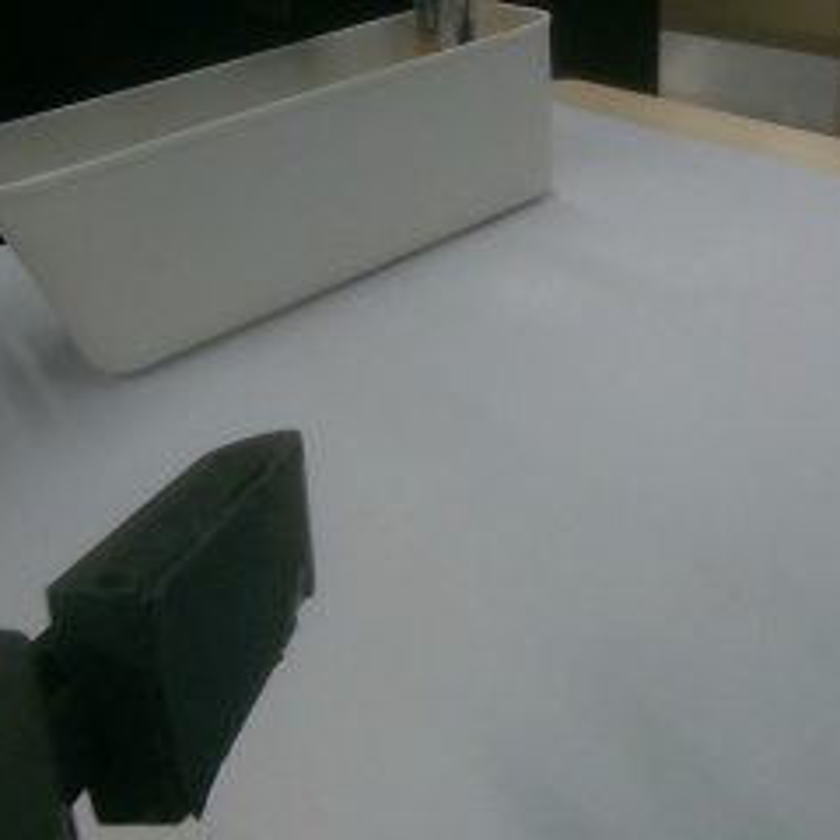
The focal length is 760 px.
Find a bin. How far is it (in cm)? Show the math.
Position in the image: (285, 194)
Endpoints: (22, 260), (550, 107)
Size in the image = √((550 - 22)² + (260 - 107)²) = 550 px
Real size ≈ 25.9 cm
Distance = focal length × real size / size in the image = 760 × 25.9 / 550 = 35.8 cm
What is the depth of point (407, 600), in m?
0.235
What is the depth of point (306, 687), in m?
0.215
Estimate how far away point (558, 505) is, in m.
0.258
